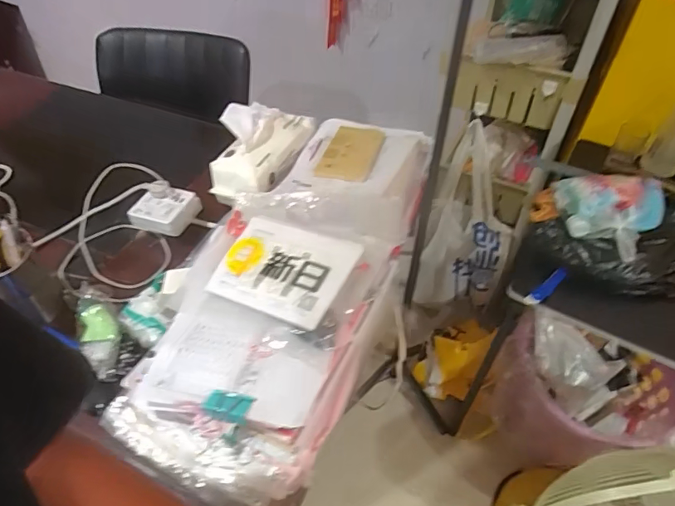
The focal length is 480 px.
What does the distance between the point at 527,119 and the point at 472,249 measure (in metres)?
0.389

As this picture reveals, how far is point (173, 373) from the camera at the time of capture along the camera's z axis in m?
0.561

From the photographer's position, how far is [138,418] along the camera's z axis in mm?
573

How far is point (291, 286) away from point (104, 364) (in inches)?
11.03

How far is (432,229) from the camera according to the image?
1.382 metres

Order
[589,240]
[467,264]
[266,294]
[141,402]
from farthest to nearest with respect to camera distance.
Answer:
[467,264], [589,240], [266,294], [141,402]

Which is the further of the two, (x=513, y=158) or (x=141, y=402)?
(x=513, y=158)

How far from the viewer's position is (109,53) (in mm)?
1405

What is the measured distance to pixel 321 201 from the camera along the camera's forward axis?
70.6 centimetres

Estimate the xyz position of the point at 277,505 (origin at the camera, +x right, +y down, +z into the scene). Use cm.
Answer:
(-13.1, 55.2, 104.6)

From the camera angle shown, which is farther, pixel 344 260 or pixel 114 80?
pixel 114 80

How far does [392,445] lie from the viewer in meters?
1.318

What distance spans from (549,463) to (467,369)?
11.19 inches

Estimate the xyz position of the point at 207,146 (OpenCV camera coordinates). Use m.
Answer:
(-0.325, -0.266, 1.191)

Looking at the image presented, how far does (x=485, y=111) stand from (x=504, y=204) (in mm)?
255

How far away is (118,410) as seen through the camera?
0.581 metres

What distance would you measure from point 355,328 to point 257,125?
450 millimetres

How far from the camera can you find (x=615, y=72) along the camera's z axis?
956 mm

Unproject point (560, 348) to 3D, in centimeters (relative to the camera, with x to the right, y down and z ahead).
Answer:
(53.0, 22.8, 115.4)

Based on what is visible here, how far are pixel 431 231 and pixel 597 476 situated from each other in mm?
710

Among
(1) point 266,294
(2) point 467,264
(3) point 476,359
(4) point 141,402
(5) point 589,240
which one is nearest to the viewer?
(4) point 141,402

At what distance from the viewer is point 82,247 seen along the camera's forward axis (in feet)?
2.709

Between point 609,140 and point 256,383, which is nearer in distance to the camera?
point 256,383
